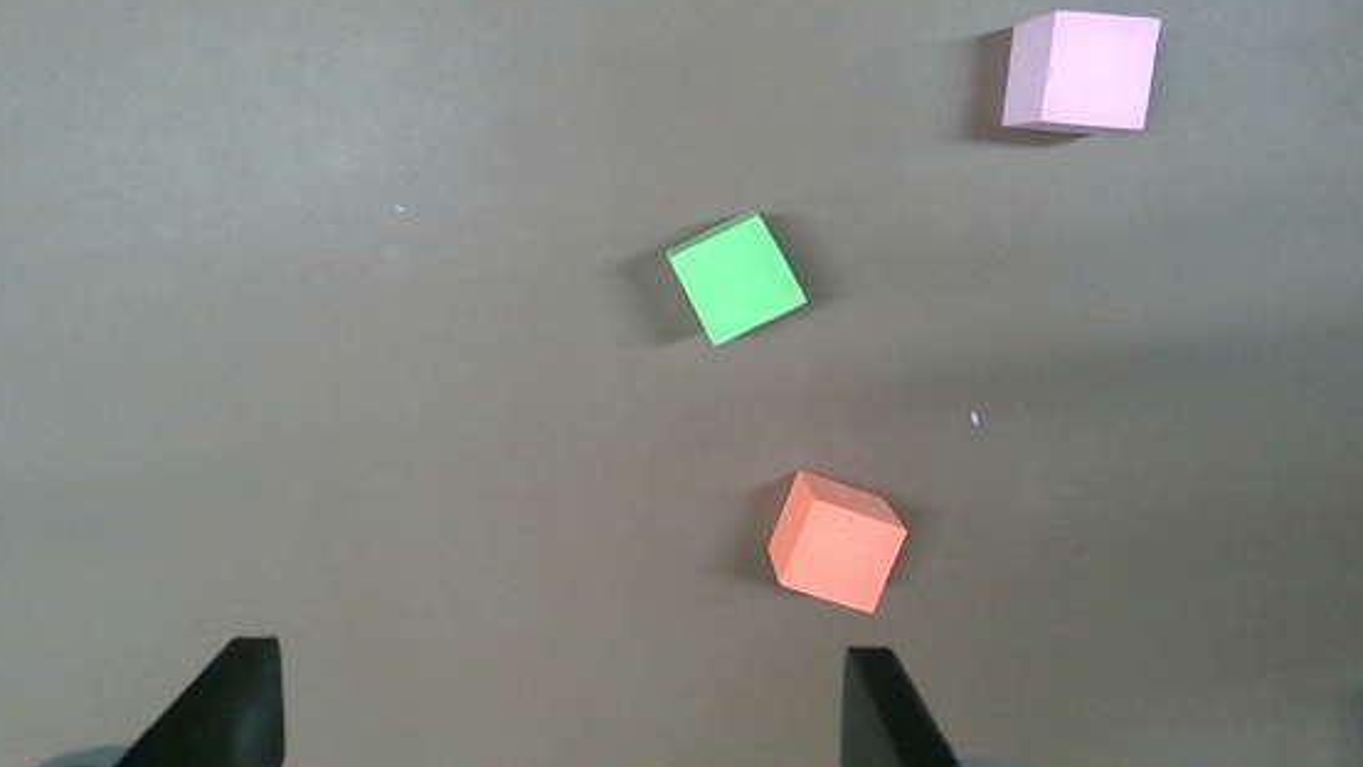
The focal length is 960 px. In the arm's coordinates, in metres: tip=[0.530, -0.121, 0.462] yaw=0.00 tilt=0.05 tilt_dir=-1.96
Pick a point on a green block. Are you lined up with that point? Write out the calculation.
Green block: pixel (740, 284)
Going straight down, the gripper lands at: (623, 331)
Error right in the picture: about 0.071 m
Error up in the picture: about 0.035 m
Picture right, in the arm's axes = (cos(yaw), sin(yaw)) = (cos(0.00), sin(0.00)) = (1.000, 0.000)
Picture up, in the arm's axes = (-sin(yaw), cos(yaw)) = (0.000, 1.000)
Move = error right * picture right + error up * picture up = 0.071 * (1.000, 0.000) + 0.035 * (0.000, 1.000) = (0.071, 0.035) m
Target = tip + move = (0.530, -0.121) + (0.071, 0.035) = (0.601, -0.086) m
Length of the move = sqrt(0.071^2 + 0.035^2) = 0.079 m
Lined up (within 0.02 m)? 0.079 >= 0.02, so no
